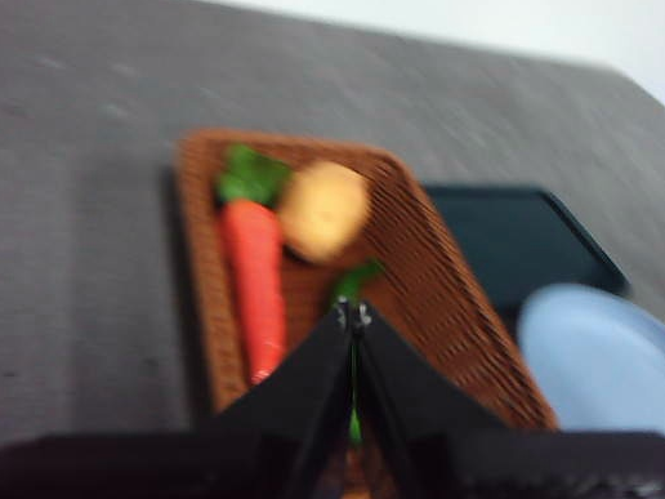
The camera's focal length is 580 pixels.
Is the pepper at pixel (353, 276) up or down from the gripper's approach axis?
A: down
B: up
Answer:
A
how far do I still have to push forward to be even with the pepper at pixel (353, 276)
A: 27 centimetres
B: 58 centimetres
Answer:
A
